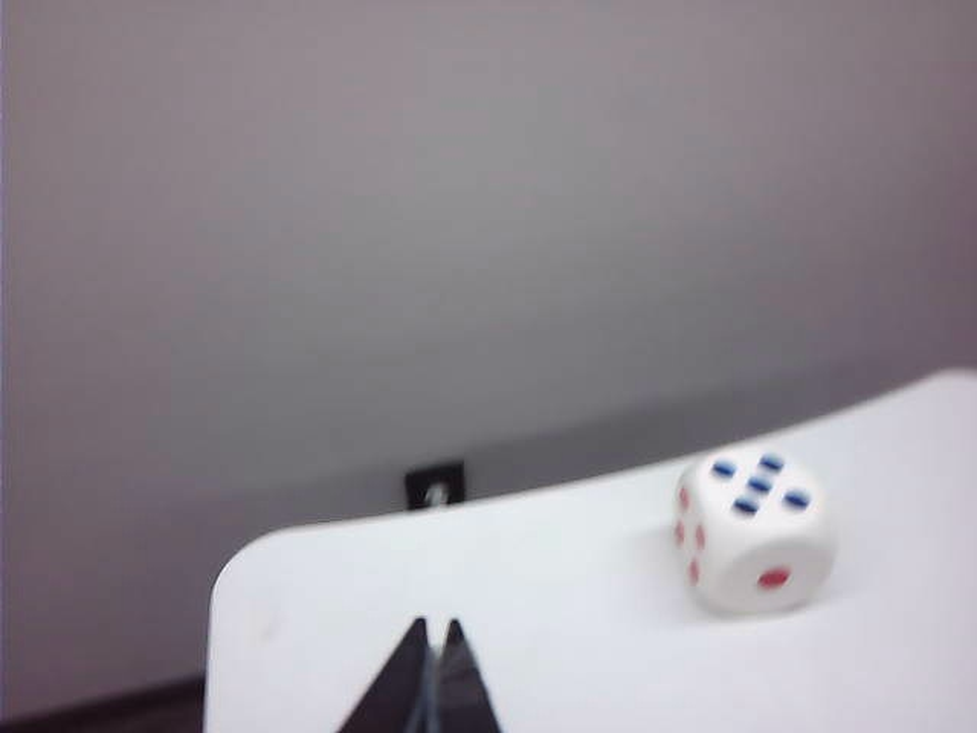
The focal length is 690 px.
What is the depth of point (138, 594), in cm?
102.3
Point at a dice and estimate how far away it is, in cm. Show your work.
Location: (754, 530)
Edge pixels: (731, 447), (774, 610)
Size in the image = sqrt((774 - 731)^2 + (610 - 447)^2) = 169 px
Real size: about 11.0 cm
Distance = focal length * real size / size in the image = 690 * 11.0 / 169 = 44.9 cm
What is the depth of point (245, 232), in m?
0.758
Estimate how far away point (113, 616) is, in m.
1.035
